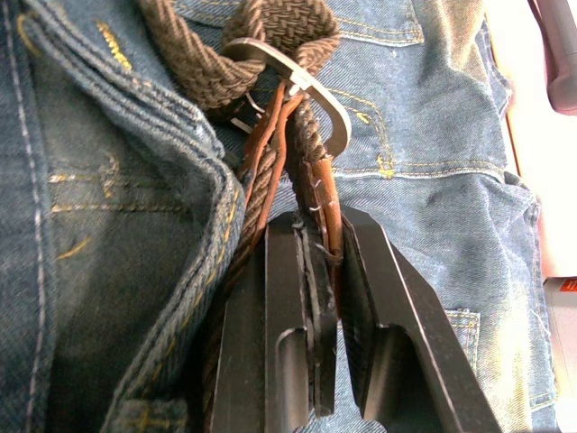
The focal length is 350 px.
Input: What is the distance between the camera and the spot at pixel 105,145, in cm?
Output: The depth is 8.6cm.
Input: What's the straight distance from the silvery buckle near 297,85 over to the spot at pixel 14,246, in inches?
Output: Just about 2.8in.
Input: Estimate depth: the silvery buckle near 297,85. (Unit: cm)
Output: Roughly 8.8cm from the viewpoint.
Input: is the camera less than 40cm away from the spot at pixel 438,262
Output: yes
